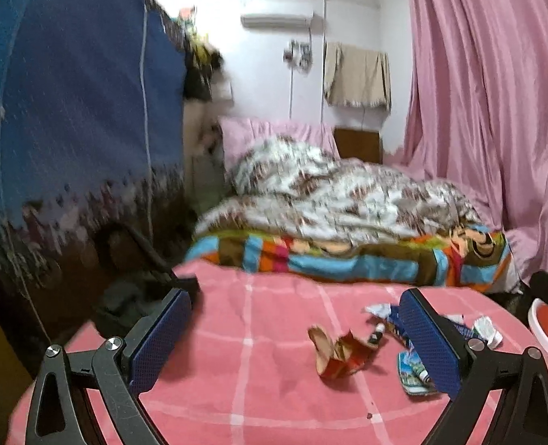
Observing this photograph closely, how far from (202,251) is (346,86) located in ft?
8.010

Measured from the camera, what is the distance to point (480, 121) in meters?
0.925

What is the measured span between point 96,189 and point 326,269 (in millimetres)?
826

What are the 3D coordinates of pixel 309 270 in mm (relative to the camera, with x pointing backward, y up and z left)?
(-642, -126, -92)

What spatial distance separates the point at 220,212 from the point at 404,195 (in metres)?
0.776

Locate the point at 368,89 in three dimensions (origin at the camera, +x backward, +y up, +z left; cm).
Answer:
(-228.7, 144.8, -100.7)

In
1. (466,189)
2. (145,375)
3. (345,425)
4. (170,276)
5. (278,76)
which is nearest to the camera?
(145,375)

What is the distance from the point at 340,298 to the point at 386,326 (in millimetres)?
82

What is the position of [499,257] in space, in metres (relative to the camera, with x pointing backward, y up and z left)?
(-0.602, -0.128, -0.788)

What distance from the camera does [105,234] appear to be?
0.798 metres

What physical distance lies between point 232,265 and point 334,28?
293.0cm

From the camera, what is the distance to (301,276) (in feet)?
2.114

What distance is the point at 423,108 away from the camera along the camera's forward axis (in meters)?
1.517

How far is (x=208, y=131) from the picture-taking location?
2.292 metres

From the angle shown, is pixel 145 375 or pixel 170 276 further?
pixel 170 276

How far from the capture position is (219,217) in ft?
2.616

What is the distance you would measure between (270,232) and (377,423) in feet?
2.211

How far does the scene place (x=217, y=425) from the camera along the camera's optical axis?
0.431ft

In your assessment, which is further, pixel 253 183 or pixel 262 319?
pixel 253 183

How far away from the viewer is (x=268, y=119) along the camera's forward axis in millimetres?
2509

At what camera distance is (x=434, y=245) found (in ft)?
2.271

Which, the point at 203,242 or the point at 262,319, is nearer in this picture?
the point at 262,319

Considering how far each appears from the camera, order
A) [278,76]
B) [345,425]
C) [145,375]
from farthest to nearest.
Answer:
[278,76] → [345,425] → [145,375]
